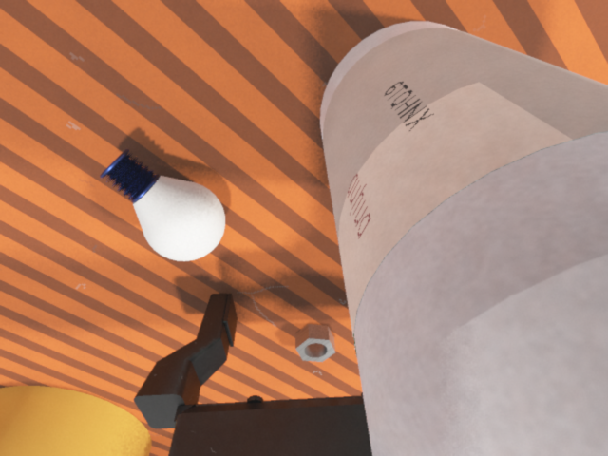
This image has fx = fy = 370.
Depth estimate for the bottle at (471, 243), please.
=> The camera is 3.2cm from the bottle at (471, 243).
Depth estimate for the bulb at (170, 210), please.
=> The camera is 10.9cm from the bulb at (170, 210).
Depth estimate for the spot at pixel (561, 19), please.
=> The camera is 10.2cm from the spot at pixel (561, 19).
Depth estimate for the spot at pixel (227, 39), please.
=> The camera is 10.3cm from the spot at pixel (227, 39).
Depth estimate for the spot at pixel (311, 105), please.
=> The camera is 11.4cm from the spot at pixel (311, 105).
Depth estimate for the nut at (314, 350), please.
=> The camera is 17.5cm from the nut at (314, 350).
